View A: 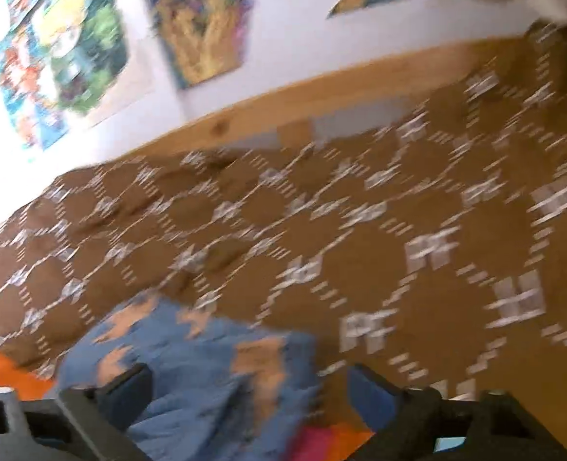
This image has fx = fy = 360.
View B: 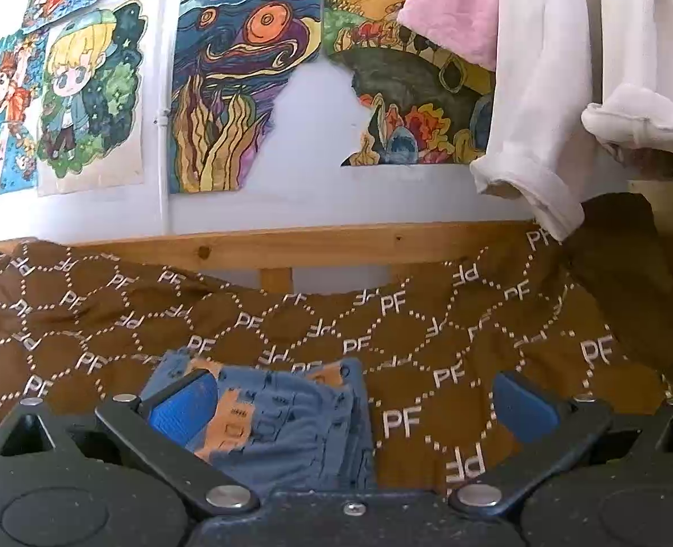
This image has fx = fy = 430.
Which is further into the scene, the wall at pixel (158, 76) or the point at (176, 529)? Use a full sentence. When the wall at pixel (158, 76) and the point at (176, 529) are compared by camera distance, the farther is the wall at pixel (158, 76).
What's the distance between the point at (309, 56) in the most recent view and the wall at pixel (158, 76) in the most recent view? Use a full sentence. A string stretched from the point at (309, 56) in the most recent view to the wall at pixel (158, 76) in the most recent view would measure 10.3 inches.
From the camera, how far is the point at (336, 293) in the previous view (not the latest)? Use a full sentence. Along the camera's viewing axis, the point at (336, 293) in the previous view (not the latest) is 9.5 inches out.
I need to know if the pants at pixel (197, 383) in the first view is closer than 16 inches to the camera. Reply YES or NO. YES
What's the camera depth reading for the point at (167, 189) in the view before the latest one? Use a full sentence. The point at (167, 189) in the view before the latest one appears at a camera distance of 18.9 inches.
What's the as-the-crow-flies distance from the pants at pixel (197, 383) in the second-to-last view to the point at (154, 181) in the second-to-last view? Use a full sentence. The point at (154, 181) in the second-to-last view lies at a distance from the pants at pixel (197, 383) in the second-to-last view of about 13.5 inches.
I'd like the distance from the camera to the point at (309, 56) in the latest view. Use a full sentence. From where the picture was taken, the point at (309, 56) in the latest view is about 23.8 inches away.
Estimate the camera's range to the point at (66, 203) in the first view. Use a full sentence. The point at (66, 203) in the first view has a depth from the camera of 19.0 inches.
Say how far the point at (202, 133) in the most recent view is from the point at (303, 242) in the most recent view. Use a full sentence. A string stretched from the point at (202, 133) in the most recent view to the point at (303, 242) in the most recent view would measure 9.9 inches.
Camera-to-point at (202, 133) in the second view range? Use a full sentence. From where the picture was taken, the point at (202, 133) in the second view is about 25.1 inches away.
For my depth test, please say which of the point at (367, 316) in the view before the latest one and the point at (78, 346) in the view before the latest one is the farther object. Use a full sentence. For the point at (367, 316) in the view before the latest one versus the point at (78, 346) in the view before the latest one, the deeper object is the point at (78, 346) in the view before the latest one.
